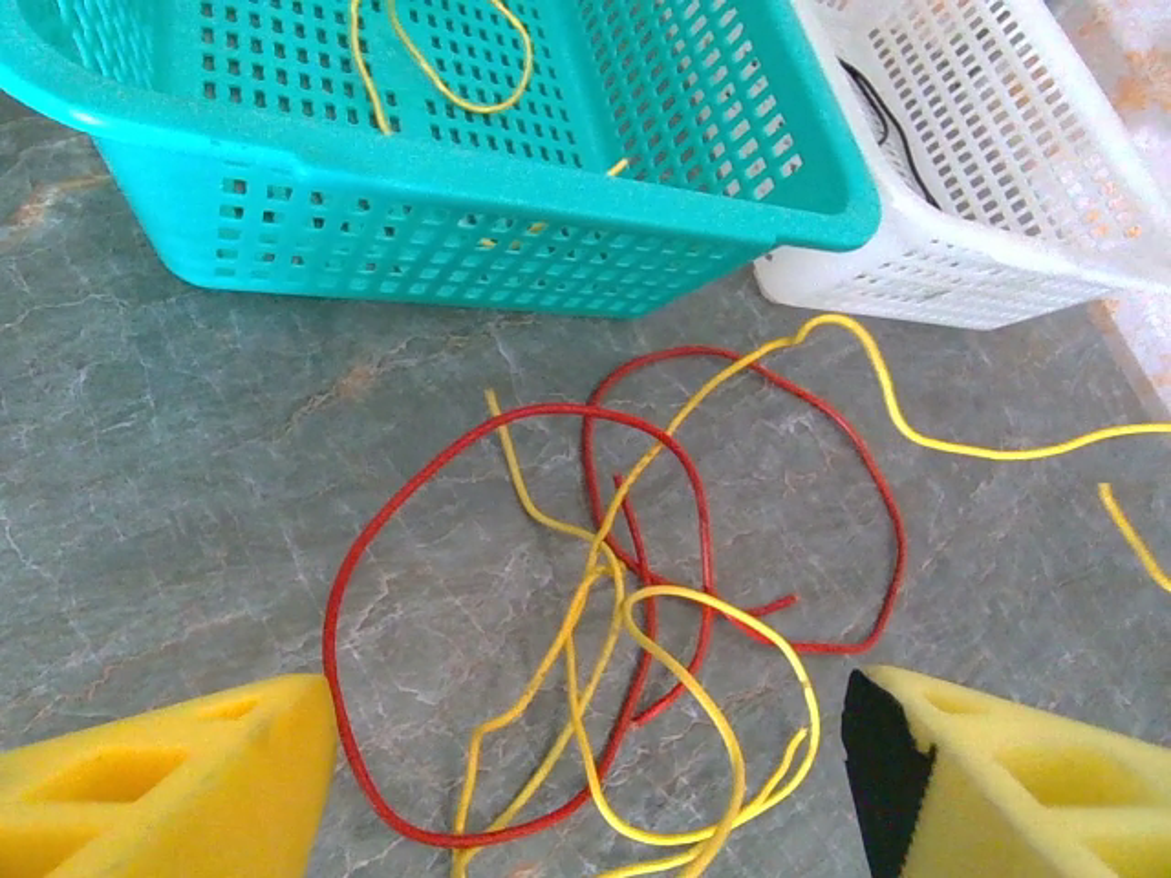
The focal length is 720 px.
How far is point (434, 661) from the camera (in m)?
0.226
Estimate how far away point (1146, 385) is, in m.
0.560
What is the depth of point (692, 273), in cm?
27.4
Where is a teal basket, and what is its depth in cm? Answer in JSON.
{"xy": [225, 114], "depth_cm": 15.0}
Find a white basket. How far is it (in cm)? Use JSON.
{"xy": [1054, 220], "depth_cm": 43.8}
